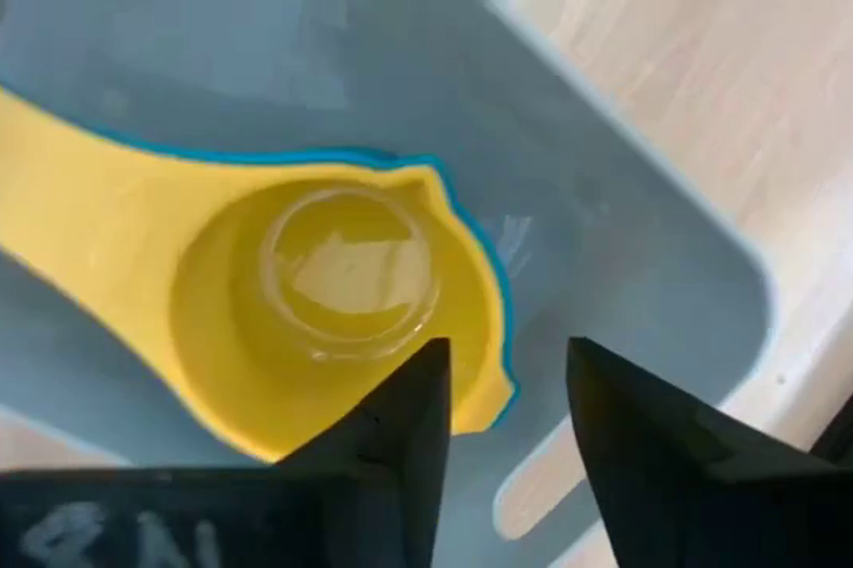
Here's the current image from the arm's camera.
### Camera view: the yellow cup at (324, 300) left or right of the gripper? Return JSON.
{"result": "left"}

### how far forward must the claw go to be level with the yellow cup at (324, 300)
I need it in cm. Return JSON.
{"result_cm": 5.9}

